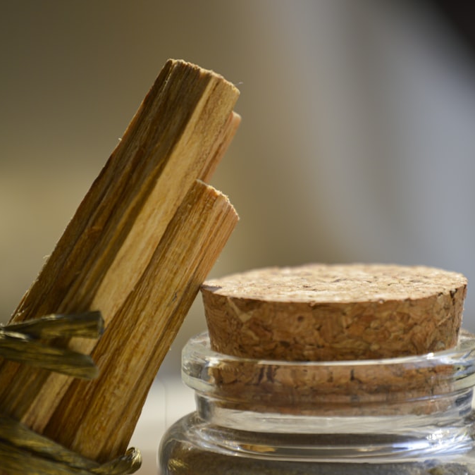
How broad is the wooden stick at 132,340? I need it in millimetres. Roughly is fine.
9

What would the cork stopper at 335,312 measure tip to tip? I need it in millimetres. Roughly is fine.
38

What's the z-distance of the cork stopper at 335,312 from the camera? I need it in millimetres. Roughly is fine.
164

